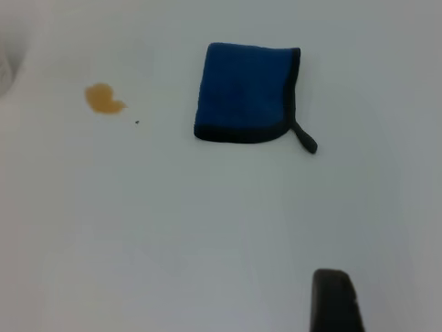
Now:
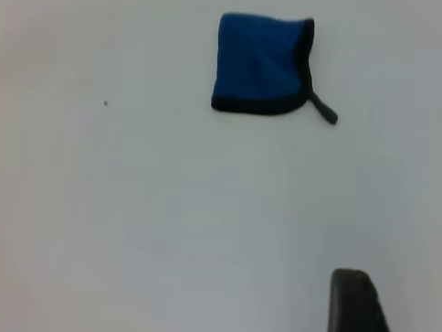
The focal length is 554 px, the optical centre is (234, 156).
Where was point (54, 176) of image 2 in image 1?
[80, 191]
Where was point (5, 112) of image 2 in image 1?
[39, 121]
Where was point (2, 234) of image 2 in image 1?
[24, 244]
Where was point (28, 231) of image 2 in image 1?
[50, 244]
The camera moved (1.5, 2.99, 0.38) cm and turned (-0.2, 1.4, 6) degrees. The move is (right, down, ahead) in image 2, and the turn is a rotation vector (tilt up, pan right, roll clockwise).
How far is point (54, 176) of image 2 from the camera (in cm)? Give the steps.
Same point in image 1: (80, 191)
Lens distortion: small
Corrected for the turn = (80, 191) rotated by (0.2, -1.4, -6) degrees = (70, 206)
Parallax in y = 206 - 176 = 30 px
Pixels from centre = 206 - 156 = 50 px
Depth = (focal length * move down - pixels from centre * move ahead) / parallax = (554 * 2.99 - 50 * 0.38) / 30 = (1656.46 - 19) / 30 = 1637.46 / 30 = 54.6 cm
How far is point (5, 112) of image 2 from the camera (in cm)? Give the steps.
Same point in image 1: (39, 121)
Lens distortion: small
Corrected for the turn = (39, 121) rotated by (0.2, -1.4, -6) degrees = (21, 140)
Parallax in y = 140 - 112 = 28 px
Pixels from centre = 140 - 156 = -16 px
Depth = (focal length * move down - pixels from centre * move ahead) / parallax = (554 * 2.99 - (-16) * 0.38) / 28 = (1656.46 - (-6.08)) / 28 = 1662.54 / 28 = 59.4 cm
